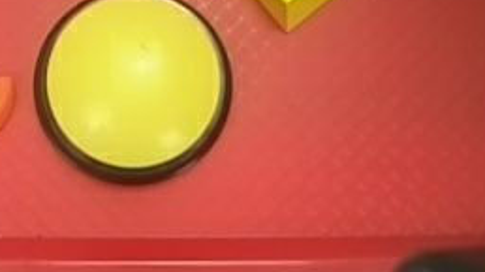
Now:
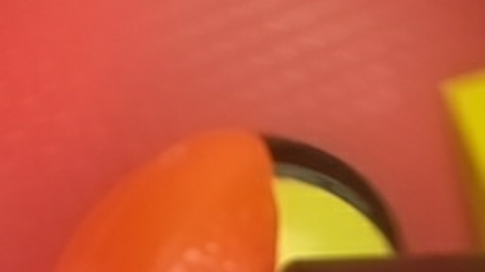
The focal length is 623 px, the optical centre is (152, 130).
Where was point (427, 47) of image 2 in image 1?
out of view
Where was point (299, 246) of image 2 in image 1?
[132, 31]
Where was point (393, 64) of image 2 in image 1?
out of view
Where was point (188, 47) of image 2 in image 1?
out of view
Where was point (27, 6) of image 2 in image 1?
out of view
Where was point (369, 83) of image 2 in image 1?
out of view
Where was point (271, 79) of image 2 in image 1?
out of view
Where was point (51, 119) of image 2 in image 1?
out of view
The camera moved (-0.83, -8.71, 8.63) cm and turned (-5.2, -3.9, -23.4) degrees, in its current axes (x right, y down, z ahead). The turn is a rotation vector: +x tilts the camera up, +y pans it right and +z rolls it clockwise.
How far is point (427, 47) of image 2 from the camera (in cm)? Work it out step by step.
In image 1: out of view, so can't triangulate
Estimated depth ~ 18.7 cm
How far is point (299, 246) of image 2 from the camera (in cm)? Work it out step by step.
In image 1: (132, 31)
Lens distortion: small
Without the rotation = (132, 31) rotated by (5.2, 3.9, 23.4) degrees = (227, -18)
Disparity in y = -18 - 246 = -264 px
Pixels from centre = -18 - 130 = -148 px
Depth = (focal length * move down - pixels from centre * move ahead) / disparity = (623 * (-8.71) - (-148) * 8.63) / (-264) = (-5426.33 - (-1277.24)) / (-264) = -4149.09 / (-264) = 15.7 cm
